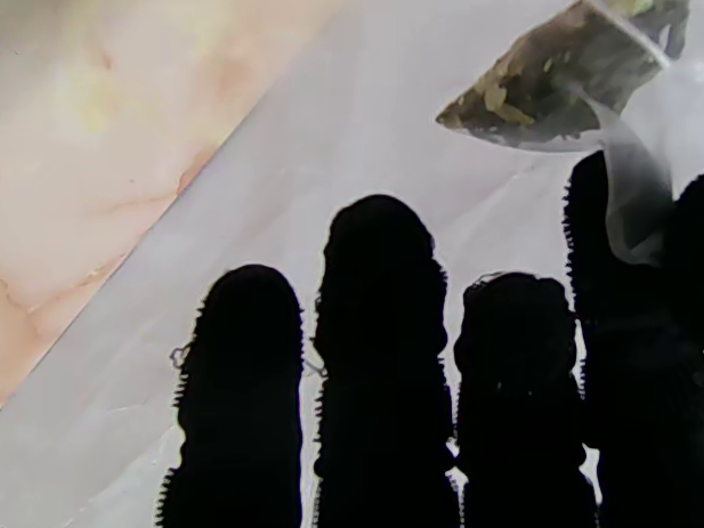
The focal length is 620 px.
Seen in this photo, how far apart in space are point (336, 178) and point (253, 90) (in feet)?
0.248

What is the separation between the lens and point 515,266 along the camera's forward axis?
312mm

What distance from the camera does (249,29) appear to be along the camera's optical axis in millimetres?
368

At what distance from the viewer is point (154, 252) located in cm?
40.0

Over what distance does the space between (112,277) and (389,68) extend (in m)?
0.211

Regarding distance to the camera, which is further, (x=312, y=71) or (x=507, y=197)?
(x=312, y=71)

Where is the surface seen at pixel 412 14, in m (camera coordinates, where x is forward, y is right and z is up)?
(0.413, 0.042, 0.164)

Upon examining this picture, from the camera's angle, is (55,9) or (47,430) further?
(47,430)

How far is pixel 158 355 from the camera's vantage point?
14.58 inches

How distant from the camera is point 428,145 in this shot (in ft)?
1.196

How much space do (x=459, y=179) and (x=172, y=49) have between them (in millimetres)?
161

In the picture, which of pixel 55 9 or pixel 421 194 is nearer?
pixel 55 9

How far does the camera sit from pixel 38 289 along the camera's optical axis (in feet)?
1.252

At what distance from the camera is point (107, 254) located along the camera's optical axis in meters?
0.398

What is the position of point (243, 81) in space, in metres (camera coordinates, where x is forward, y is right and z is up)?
(0.388, -0.060, 0.107)

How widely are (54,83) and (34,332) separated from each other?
0.149 meters

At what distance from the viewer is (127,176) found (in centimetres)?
37.6
